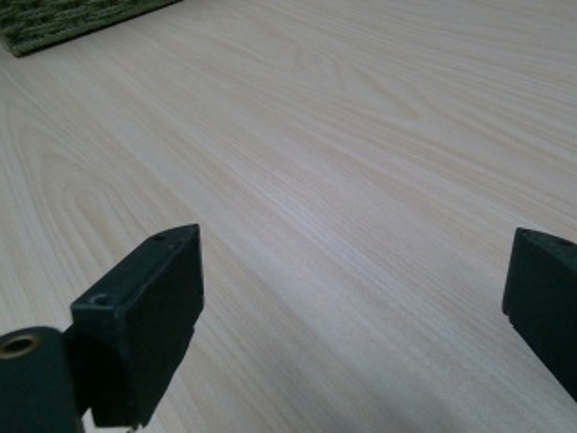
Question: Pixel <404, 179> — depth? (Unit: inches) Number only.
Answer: 7.5

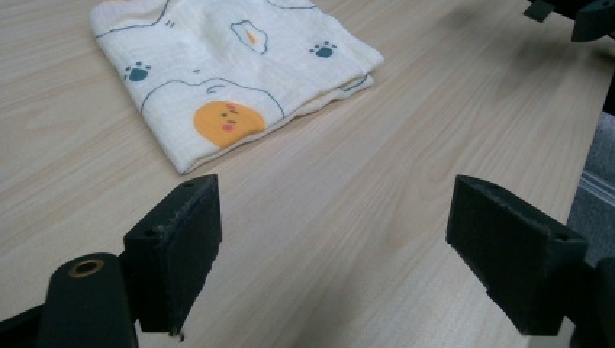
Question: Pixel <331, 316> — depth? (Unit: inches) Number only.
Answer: 5.2

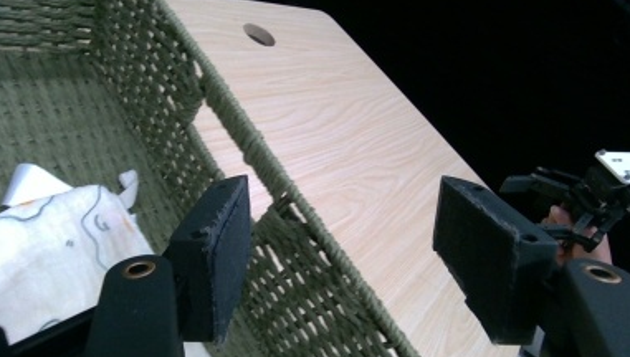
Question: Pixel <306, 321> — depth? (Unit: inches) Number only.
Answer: 8.0

